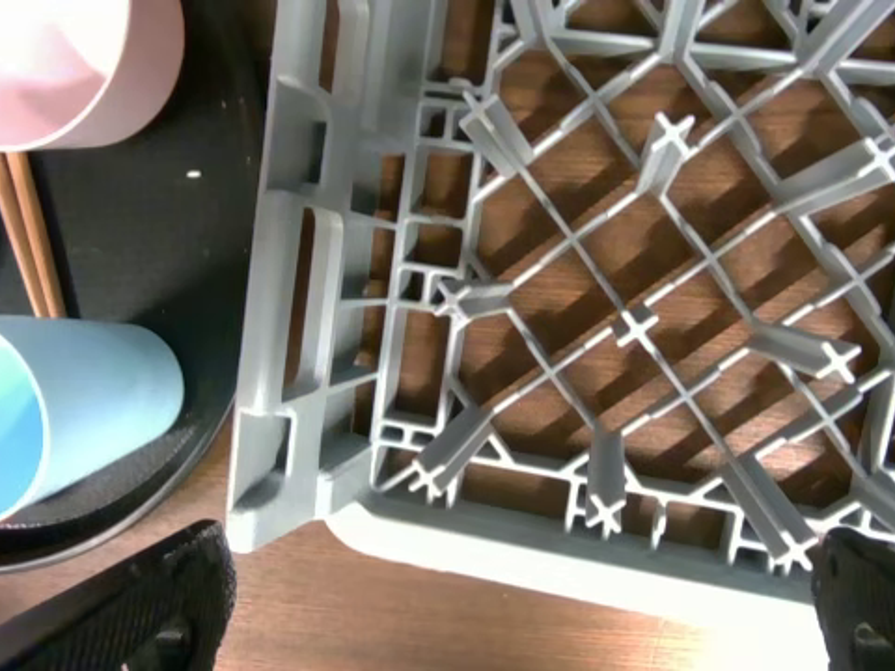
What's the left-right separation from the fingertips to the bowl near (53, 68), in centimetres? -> 22.1 cm left.
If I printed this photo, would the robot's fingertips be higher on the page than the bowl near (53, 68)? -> No.
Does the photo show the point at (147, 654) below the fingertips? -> Yes.
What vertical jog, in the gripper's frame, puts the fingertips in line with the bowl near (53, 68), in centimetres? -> Move the gripper 6.8 cm up.
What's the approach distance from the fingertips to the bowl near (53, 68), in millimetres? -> About 238 mm, forward only.
